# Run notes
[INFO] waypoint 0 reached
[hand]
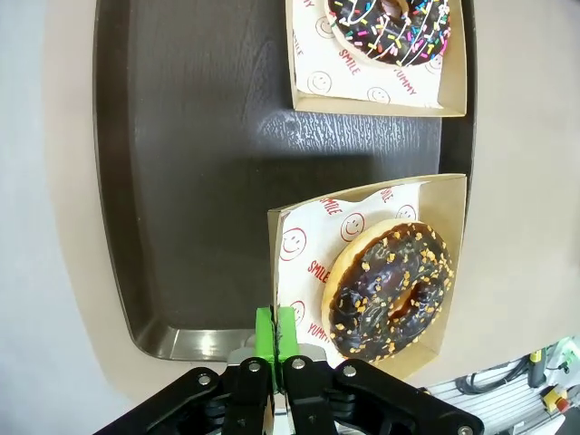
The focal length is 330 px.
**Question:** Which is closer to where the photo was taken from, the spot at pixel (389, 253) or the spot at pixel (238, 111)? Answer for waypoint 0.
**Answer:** the spot at pixel (389, 253)

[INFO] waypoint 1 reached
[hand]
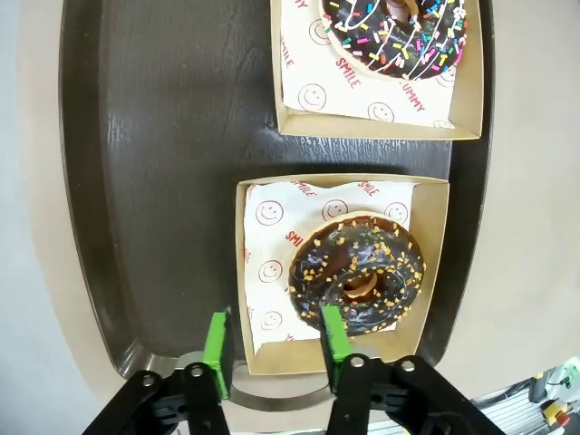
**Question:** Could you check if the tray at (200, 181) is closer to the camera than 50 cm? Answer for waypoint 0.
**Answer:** yes

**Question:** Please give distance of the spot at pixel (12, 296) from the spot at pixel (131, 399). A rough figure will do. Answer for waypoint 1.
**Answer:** 27 cm

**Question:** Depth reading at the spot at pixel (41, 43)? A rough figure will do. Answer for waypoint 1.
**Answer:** 17 cm

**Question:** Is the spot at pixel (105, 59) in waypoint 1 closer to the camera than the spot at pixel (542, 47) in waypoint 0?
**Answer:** yes

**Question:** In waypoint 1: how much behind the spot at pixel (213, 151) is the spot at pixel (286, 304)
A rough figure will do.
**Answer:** 4 cm

